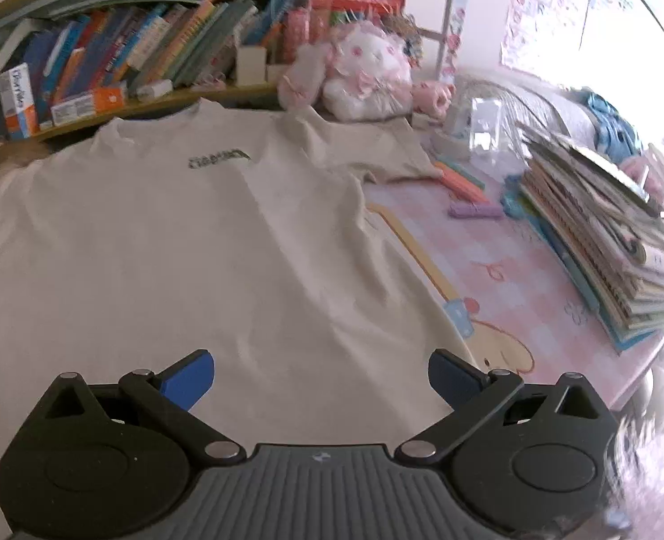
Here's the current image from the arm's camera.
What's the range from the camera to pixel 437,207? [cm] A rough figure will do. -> 35
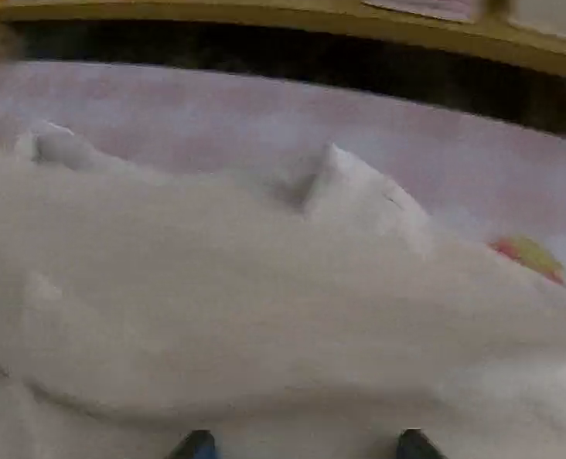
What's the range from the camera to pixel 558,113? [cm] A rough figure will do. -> 32
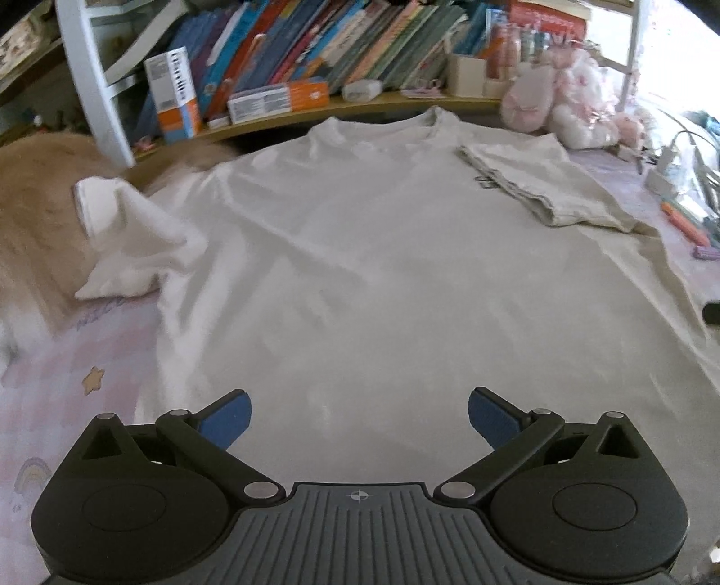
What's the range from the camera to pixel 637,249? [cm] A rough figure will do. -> 26
